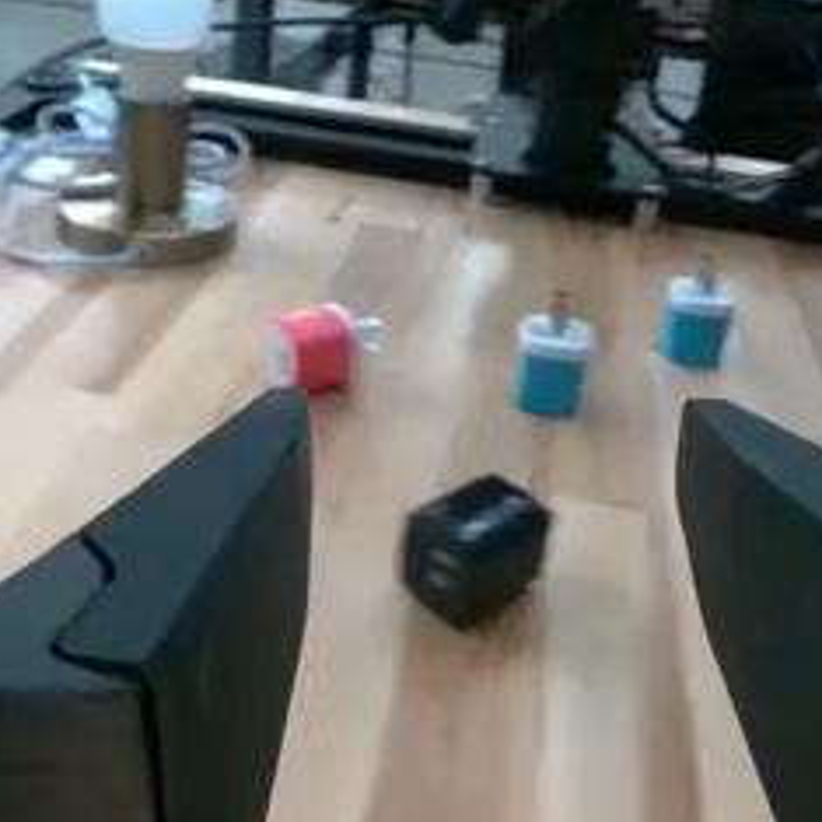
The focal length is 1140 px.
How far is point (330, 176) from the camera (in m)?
0.777
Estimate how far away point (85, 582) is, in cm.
6.8
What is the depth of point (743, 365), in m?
0.584
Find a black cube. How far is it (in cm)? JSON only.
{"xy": [473, 550], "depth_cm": 37.1}
